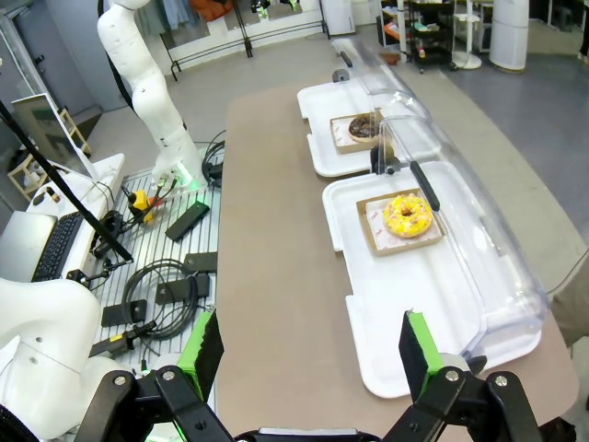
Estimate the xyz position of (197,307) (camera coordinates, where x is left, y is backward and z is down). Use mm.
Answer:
(242, -786, 193)

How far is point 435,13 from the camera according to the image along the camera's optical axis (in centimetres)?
264.2

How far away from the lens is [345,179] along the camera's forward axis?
0.755 m

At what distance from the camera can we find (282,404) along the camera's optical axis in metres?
0.470

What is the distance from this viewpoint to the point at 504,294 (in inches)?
13.11

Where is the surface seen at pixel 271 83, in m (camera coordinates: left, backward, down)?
(0.233, -3.107, -1.453)

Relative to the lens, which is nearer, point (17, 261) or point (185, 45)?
point (17, 261)

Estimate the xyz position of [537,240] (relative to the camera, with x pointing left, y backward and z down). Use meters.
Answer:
(-1.299, -1.454, 0.062)

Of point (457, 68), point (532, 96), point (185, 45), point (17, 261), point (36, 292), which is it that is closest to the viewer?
point (36, 292)

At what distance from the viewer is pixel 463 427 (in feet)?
1.253

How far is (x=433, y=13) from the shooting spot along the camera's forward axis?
8.661 ft

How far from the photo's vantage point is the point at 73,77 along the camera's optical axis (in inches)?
128.43

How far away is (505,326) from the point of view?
322 millimetres

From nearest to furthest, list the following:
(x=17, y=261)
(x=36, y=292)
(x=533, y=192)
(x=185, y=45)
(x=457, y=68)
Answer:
1. (x=36, y=292)
2. (x=17, y=261)
3. (x=533, y=192)
4. (x=457, y=68)
5. (x=185, y=45)

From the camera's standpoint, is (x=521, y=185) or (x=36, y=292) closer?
(x=36, y=292)

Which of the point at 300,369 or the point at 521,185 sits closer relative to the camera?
the point at 300,369

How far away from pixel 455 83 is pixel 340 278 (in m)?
2.761

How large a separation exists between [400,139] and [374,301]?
278 mm

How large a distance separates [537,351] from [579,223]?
1.629 meters

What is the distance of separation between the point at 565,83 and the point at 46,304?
402.2 cm

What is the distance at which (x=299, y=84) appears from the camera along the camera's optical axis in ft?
3.680

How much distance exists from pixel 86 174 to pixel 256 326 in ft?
2.662

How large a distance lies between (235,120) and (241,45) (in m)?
3.695
